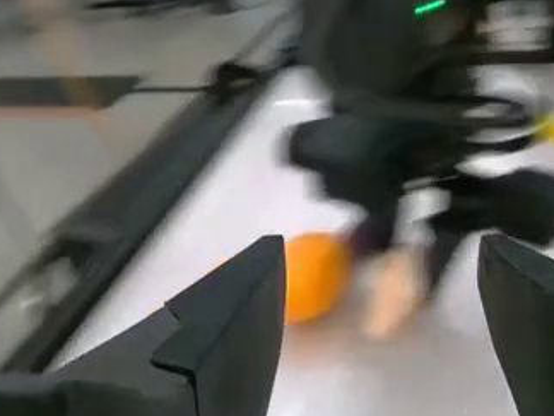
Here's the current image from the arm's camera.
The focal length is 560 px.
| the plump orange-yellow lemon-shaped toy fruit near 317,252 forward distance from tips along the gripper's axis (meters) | 0.229 |
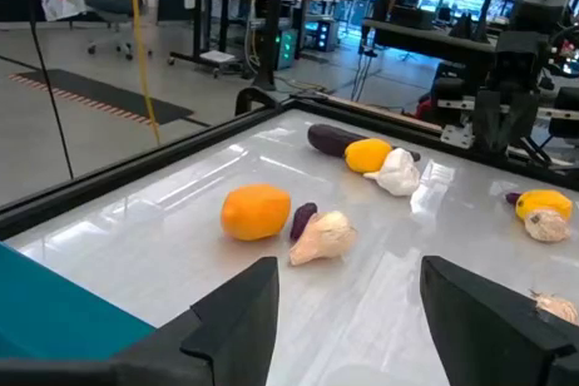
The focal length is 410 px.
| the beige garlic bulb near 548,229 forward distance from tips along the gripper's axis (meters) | 0.337 |
